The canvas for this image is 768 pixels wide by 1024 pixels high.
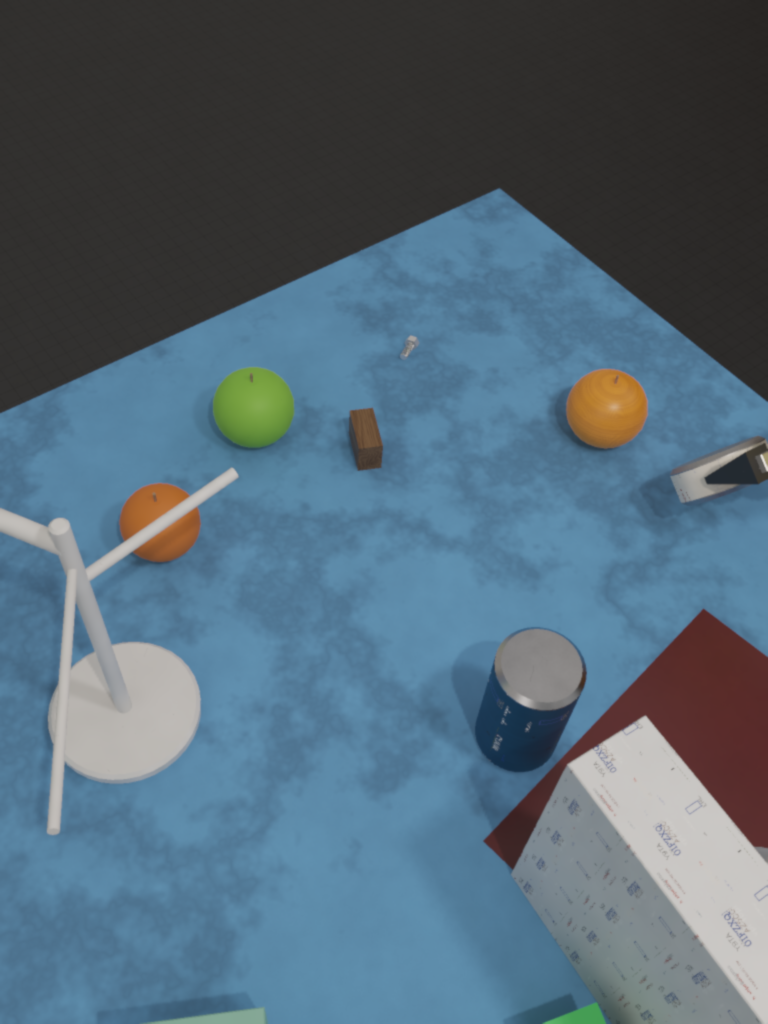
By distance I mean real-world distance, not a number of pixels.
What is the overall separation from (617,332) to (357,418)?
32.8cm

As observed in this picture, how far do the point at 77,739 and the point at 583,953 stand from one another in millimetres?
403

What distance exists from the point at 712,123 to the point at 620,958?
8.019 ft

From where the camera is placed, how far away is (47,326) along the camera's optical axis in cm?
204.8

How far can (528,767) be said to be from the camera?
2.580ft

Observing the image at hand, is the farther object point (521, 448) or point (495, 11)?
point (495, 11)

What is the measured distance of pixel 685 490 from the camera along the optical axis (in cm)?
87.1

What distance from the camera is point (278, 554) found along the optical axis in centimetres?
90.7

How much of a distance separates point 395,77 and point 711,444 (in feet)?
6.49

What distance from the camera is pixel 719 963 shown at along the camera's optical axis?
0.52m

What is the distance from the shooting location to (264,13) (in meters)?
2.80

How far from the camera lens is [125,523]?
0.86m

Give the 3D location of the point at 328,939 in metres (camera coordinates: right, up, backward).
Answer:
(-0.039, -0.303, -0.717)

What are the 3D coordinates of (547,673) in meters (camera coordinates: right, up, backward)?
(0.115, -0.114, -0.714)

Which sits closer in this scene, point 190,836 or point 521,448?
point 190,836

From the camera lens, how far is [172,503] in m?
0.86

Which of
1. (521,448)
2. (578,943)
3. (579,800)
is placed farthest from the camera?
(521,448)

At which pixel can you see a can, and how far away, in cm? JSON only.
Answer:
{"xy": [529, 698], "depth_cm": 70.2}
